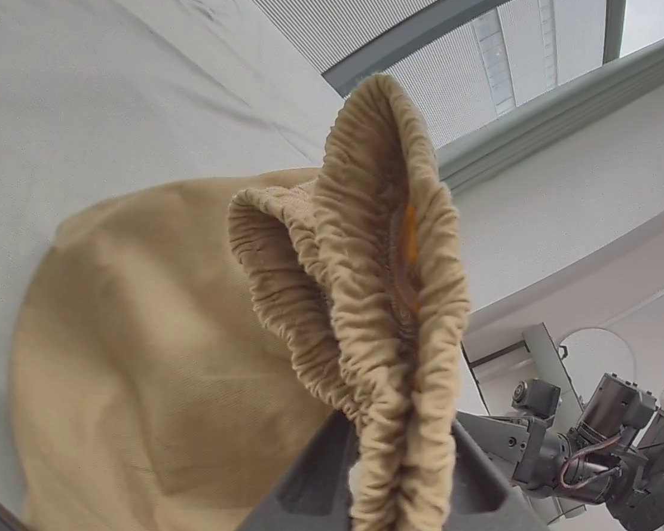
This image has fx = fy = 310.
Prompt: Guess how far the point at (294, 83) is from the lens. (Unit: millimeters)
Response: 743 mm

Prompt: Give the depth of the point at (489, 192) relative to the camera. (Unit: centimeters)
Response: 176.8 cm

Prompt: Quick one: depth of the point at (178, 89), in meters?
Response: 0.344 m

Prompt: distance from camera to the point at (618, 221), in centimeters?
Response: 133.5 cm

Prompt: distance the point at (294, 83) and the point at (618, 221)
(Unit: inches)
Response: 75.0 in

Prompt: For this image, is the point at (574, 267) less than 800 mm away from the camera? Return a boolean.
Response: false

